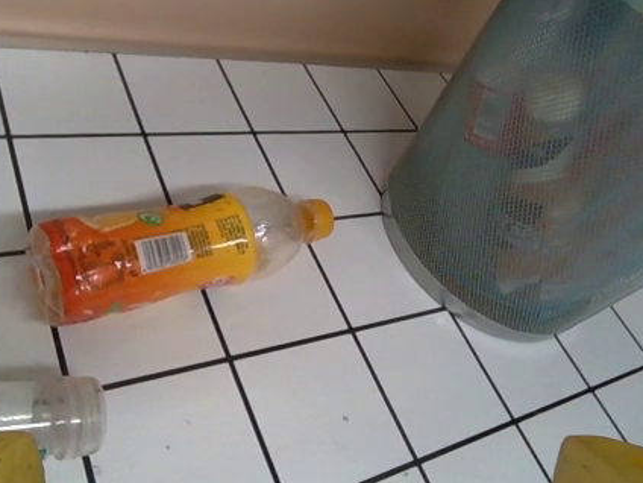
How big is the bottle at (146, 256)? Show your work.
Physical span ~ 20.5 cm
Opposite edges: (35, 276), (333, 224)
Span in the image = sqrt((333 - 35)**2 + (276 - 224)**2) = 303 px
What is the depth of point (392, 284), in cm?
48.5
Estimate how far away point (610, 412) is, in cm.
49.1
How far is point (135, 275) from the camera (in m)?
0.338
